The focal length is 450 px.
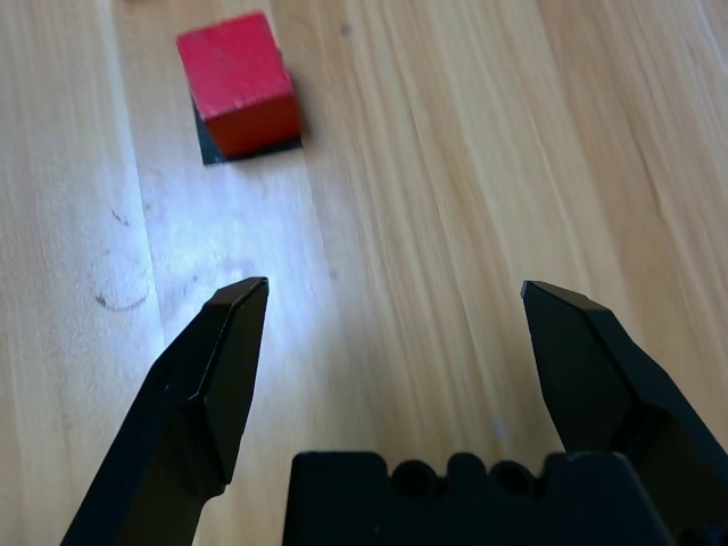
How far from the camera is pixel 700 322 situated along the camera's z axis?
0.212 metres

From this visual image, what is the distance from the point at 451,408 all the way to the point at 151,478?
0.156m

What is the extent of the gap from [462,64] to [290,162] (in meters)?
0.102

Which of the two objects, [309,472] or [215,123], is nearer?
[309,472]

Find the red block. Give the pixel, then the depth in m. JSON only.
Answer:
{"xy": [238, 80], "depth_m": 0.182}

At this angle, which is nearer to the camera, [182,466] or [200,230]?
[182,466]

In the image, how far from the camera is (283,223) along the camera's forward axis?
213 millimetres

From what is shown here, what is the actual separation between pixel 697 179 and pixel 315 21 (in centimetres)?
21.0

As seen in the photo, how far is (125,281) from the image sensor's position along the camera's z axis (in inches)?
8.09

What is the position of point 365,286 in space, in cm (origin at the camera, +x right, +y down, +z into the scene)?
(0.4, 0.7, 20.9)

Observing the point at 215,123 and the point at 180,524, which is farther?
the point at 215,123

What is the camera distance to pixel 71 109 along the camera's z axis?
8.61 inches

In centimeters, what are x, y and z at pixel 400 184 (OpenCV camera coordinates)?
(2.1, -4.2, 21.8)

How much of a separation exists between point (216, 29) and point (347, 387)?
163 millimetres

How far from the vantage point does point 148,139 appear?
0.714ft

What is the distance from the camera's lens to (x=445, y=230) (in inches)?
8.47

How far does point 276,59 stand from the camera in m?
0.184

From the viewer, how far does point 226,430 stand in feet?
0.295
